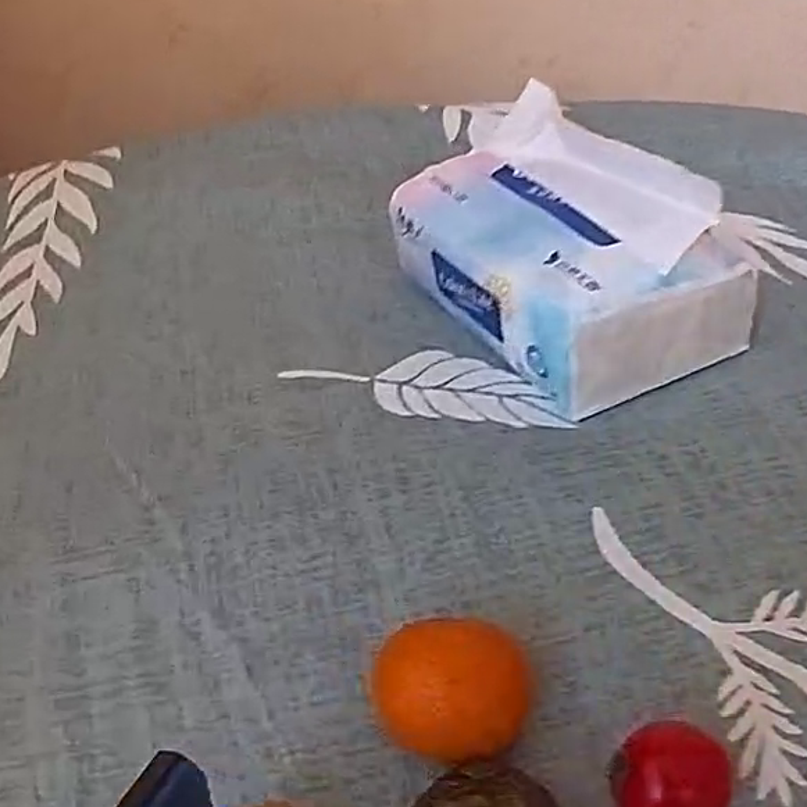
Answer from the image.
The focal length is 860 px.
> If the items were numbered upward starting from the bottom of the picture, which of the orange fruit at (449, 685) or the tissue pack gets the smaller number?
the orange fruit
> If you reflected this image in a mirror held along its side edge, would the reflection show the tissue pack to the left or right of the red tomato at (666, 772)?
right
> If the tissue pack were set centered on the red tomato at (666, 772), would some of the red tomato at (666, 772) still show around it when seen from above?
no
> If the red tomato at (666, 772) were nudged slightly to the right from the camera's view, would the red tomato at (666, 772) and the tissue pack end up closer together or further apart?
further apart
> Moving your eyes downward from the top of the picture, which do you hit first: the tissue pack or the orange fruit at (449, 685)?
the tissue pack
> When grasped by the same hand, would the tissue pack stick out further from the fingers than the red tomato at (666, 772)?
yes
